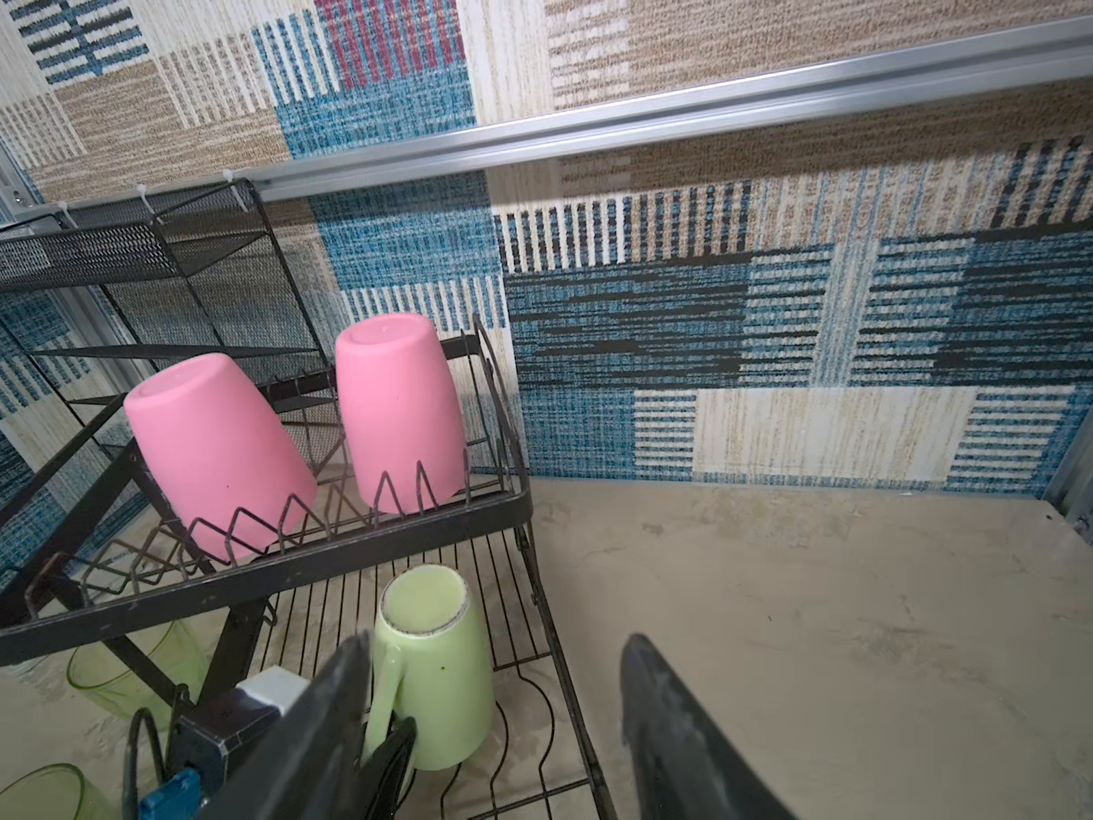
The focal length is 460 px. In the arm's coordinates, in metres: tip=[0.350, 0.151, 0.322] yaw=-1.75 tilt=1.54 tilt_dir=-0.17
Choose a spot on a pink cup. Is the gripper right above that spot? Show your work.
Pink cup: at (218, 448)
Going straight down, the gripper lands: below the image
Offset right in the image ~ -0.172 m
Offset up in the image ~ 0.163 m
Image right, in the arm's axes = (cos(yaw), sin(yaw)) = (cos(-1.75), sin(-1.75)) = (-0.178, -0.984)
Image up, in the arm's axes = (-sin(yaw), cos(yaw)) = (0.984, -0.178)
Move = offset right * image right + offset up * image up = -0.172 * (-0.178, -0.984) + 0.163 * (0.984, -0.178) = (0.191, 0.140) m
Goal = tip + move = (0.350, 0.151) + (0.191, 0.140) = (0.541, 0.291) m
Distance to move = sqrt(0.191**2 + 0.140**2) = 0.237 m
Lined up (within 0.02 m)? 0.237 >= 0.02, so no
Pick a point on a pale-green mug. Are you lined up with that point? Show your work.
Pale-green mug: at (428, 639)
Going straight down, the gripper lands: below the image
Offset right in the image ~ -0.071 m
Offset up in the image ~ 0.124 m
Image right, in the arm's axes = (cos(yaw), sin(yaw)) = (cos(-1.75), sin(-1.75)) = (-0.178, -0.984)
Image up, in the arm's axes = (-sin(yaw), cos(yaw)) = (0.984, -0.178)
Move = offset right * image right + offset up * image up = -0.071 * (-0.178, -0.984) + 0.124 * (0.984, -0.178) = (0.135, 0.048) m
Goal = tip + move = (0.350, 0.151) + (0.135, 0.048) = (0.485, 0.199) m
Distance to move = sqrt(0.135**2 + 0.048**2) = 0.143 m
Lined up (within 0.02 m)? 0.143 >= 0.02, so no
